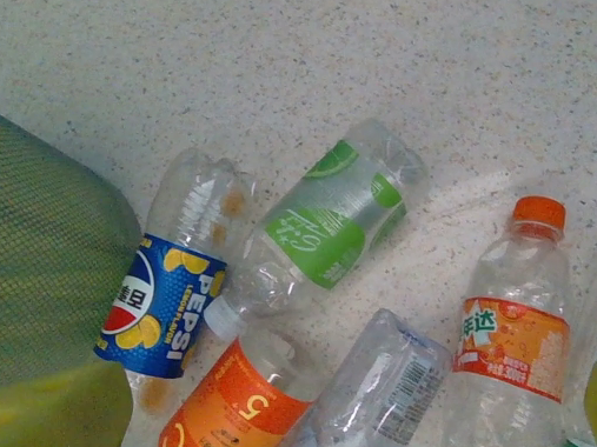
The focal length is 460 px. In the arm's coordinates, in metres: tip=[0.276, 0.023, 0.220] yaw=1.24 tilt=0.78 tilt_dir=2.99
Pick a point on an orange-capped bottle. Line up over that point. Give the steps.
Orange-capped bottle: at (515, 338)
Spot straight below the gripper: (407, 366)
Gap right in the image: about 0.056 m
Gap up in the image: about 0.014 m
Image right, in the arm's axes = (cos(yaw), sin(yaw)) = (cos(1.24), sin(1.24)) = (0.325, 0.946)
Image up, in the arm's axes = (-sin(yaw), cos(yaw)) = (-0.946, 0.325)
Move = gap right * image right + gap up * image up = 0.056 * (0.325, 0.946) + 0.014 * (-0.946, 0.325) = (0.005, 0.058) m
Goal = tip + move = (0.276, 0.023) + (0.005, 0.058) = (0.281, 0.081) m
Length of the move = sqrt(0.005^2 + 0.058^2) = 0.058 m
Already lined up (within 0.02 m)? 0.058 >= 0.02, so no
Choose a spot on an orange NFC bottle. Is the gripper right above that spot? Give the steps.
Orange NFC bottle: at (224, 426)
Spot straight below the gripper: (407, 366)
Gap right in the image: about -0.096 m
Gap up in the image: about -0.030 m
Image right, in the arm's axes = (cos(yaw), sin(yaw)) = (cos(1.24), sin(1.24)) = (0.325, 0.946)
Image up, in the arm's axes = (-sin(yaw), cos(yaw)) = (-0.946, 0.325)
Move = gap right * image right + gap up * image up = -0.096 * (0.325, 0.946) + (-0.030) * (-0.946, 0.325) = (-0.003, -0.101) m
Goal = tip + move = (0.276, 0.023) + (-0.003, -0.101) = (0.273, -0.078) m
Length of the move = sqrt((-0.003)^2 + (-0.101)^2) = 0.101 m
Lined up (within 0.02 m)? 0.101 >= 0.02, so no
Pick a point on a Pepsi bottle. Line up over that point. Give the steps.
Pepsi bottle: at (171, 279)
Spot straight below the gripper: (407, 366)
Gap right in the image: about -0.138 m
Gap up in the image: about 0.050 m
Image right, in the arm's axes = (cos(yaw), sin(yaw)) = (cos(1.24), sin(1.24)) = (0.325, 0.946)
Image up, in the arm's axes = (-sin(yaw), cos(yaw)) = (-0.946, 0.325)
Move = gap right * image right + gap up * image up = -0.138 * (0.325, 0.946) + 0.050 * (-0.946, 0.325) = (-0.092, -0.114) m
Goal = tip + move = (0.276, 0.023) + (-0.092, -0.114) = (0.184, -0.091) m
Length of the move = sqrt((-0.092)^2 + (-0.114)^2) = 0.146 m
Already lined up (within 0.02 m)? 0.146 >= 0.02, so no
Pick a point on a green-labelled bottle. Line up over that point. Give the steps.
Green-labelled bottle: at (330, 220)
Spot straight below the gripper: (407, 366)
Gap right in the image: about -0.040 m
Gap up in the image: about 0.080 m
Image right, in the arm's axes = (cos(yaw), sin(yaw)) = (cos(1.24), sin(1.24)) = (0.325, 0.946)
Image up, in the arm's axes = (-sin(yaw), cos(yaw)) = (-0.946, 0.325)
Move = gap right * image right + gap up * image up = -0.040 * (0.325, 0.946) + 0.080 * (-0.946, 0.325) = (-0.089, -0.012) m
Goal = tip + move = (0.276, 0.023) + (-0.089, -0.012) = (0.187, 0.011) m
Length of the move = sqrt((-0.089)^2 + (-0.012)^2) = 0.090 m
Already lined up (within 0.02 m)? 0.090 >= 0.02, so no
